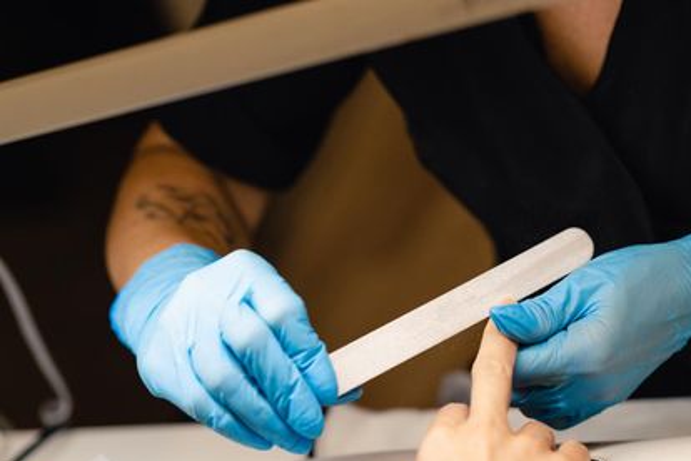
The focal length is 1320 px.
gripper aperture needed for the white nail file at pixel (458, 308)? In centimetres, please. Digits only. Answer: 2.0
How far do you reckon the white nail file at pixel (458, 308) is from the blue nitrile glove at pixel (645, 311)? In centimetres, please. Digits only. Answer: 10.1
Quick one: depth of the blue nitrile glove at pixel (645, 311)? In centimetres, please. Digits only. Answer: 68.3
